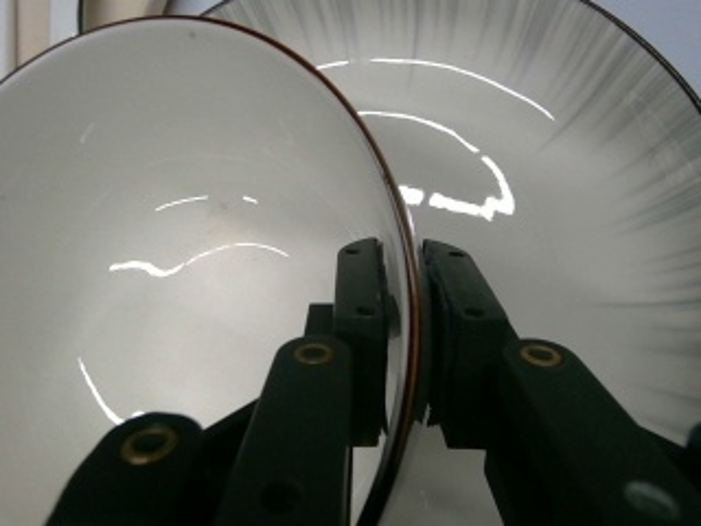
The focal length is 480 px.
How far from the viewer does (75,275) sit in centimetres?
16.3

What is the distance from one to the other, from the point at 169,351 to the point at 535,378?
128mm

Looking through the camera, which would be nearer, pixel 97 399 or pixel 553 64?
pixel 553 64

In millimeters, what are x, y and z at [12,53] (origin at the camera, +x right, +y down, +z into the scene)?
(-144, -89, 203)

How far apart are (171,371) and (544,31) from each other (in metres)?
0.149

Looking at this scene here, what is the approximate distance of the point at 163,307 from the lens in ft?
0.532

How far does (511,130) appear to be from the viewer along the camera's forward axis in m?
0.131

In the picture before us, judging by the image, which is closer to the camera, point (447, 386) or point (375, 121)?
point (447, 386)

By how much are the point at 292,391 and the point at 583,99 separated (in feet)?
0.340

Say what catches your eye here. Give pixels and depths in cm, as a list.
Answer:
- white bowl (147,218): 16.2 cm
- grey-streaked plate (594,218): 11.9 cm

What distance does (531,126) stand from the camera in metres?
0.128

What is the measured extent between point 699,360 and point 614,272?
27 mm

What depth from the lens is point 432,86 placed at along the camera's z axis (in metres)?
0.140

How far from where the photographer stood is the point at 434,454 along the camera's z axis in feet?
0.397

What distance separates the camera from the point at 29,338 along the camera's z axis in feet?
0.526

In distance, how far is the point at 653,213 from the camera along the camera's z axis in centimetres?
10.8

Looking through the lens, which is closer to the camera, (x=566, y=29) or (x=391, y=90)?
(x=566, y=29)

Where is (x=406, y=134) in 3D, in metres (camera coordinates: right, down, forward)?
(0.017, -0.038, 0.142)
